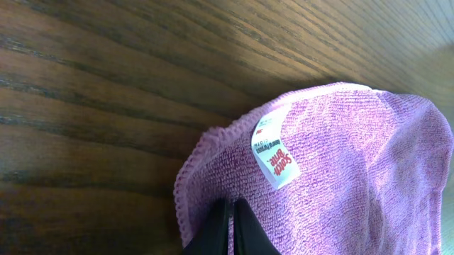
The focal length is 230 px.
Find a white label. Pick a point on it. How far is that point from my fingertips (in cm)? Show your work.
Where the fingertips would meet: pixel (226, 209), depth ~ 9.5 cm
White label: pixel (278, 165), depth ~ 11.1 cm
Forward = object depth - fingertip depth = 11.1 - 9.5 = 1.6 cm
Right of the fingertips ~ 2.5 cm
Down from the fingertips ~ -1.6 cm
Straight-line distance = sqrt(forward**2 + right**2 + down**2) = sqrt(1.6**2 + 2.5**2 + (-1.6)**2) = 3.4 cm
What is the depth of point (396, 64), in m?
0.20
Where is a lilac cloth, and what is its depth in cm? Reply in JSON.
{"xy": [367, 137], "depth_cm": 15.7}
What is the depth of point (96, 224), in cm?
7.2
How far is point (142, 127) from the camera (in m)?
0.08
